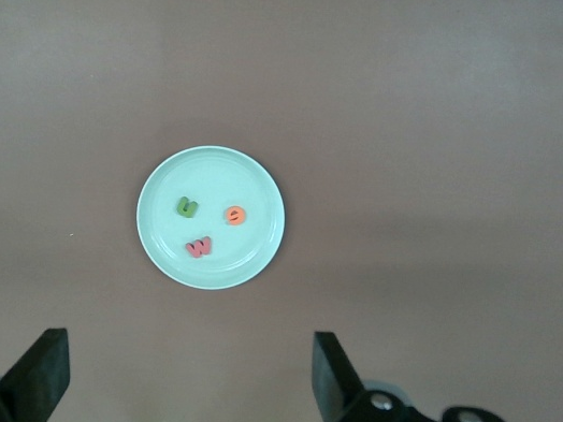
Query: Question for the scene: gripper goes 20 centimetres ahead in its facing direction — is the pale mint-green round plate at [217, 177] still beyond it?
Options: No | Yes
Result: Yes
